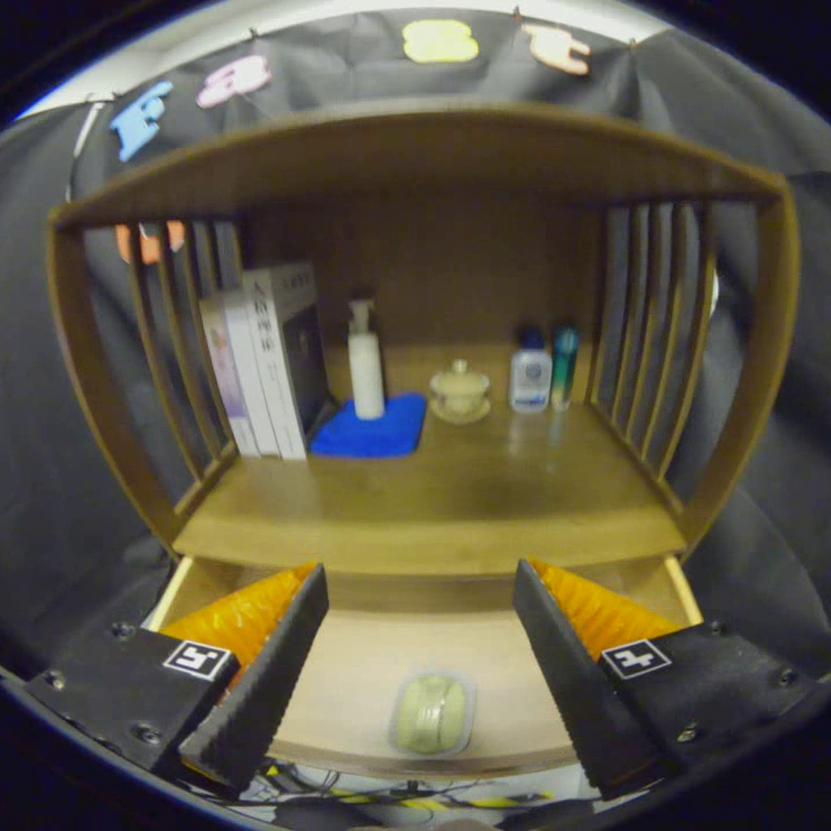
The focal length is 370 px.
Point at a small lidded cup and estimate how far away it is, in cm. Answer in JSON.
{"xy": [461, 392], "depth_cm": 48.5}
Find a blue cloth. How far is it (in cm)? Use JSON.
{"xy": [371, 429], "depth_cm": 46.8}
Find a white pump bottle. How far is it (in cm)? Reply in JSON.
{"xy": [366, 364], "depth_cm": 49.6}
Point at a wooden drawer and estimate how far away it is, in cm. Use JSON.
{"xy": [371, 664], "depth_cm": 29.6}
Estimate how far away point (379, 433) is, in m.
0.462
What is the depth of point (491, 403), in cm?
55.6
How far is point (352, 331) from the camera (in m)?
0.487
